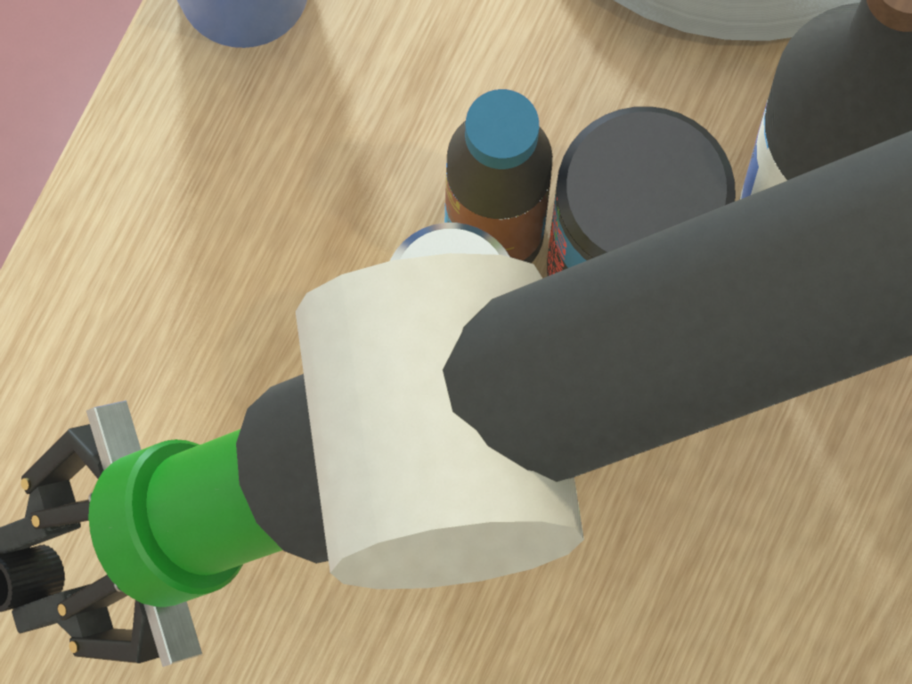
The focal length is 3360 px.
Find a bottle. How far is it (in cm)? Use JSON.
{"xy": [500, 173], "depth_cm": 137.6}
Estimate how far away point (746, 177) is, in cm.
142.1
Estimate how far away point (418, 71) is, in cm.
151.2
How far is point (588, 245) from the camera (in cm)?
137.5
